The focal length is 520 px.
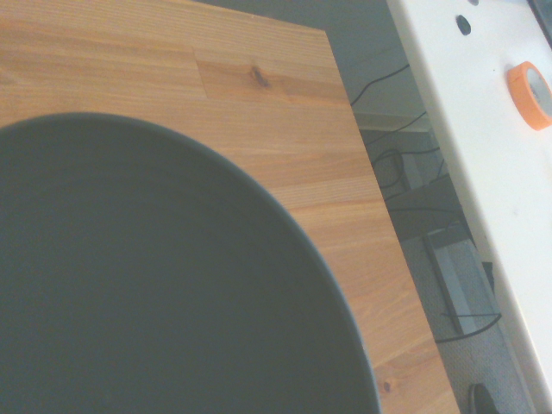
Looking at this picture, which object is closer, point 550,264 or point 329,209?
point 329,209

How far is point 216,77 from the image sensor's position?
0.412 metres

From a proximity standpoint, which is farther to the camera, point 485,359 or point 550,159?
point 485,359

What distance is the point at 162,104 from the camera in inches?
14.45

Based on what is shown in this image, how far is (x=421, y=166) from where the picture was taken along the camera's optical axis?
6.727 feet

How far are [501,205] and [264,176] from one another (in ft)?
1.177

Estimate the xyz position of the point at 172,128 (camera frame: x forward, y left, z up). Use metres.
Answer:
(0.366, 0.070, 0.060)

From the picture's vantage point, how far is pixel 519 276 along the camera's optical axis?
1.958 ft

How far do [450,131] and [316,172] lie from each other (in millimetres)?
244

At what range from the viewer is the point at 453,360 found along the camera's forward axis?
1747mm

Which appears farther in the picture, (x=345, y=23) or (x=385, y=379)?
(x=345, y=23)

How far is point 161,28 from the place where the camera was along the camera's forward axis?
0.391 m

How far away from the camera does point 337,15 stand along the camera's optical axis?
3.768 ft

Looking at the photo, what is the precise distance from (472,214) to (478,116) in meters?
0.154

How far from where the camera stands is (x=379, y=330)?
1.435 feet

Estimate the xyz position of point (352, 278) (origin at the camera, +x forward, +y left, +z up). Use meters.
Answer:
(0.437, -0.066, -0.055)

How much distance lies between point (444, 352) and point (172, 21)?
159.7cm

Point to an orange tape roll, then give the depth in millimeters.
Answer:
(530, 82), 788 millimeters
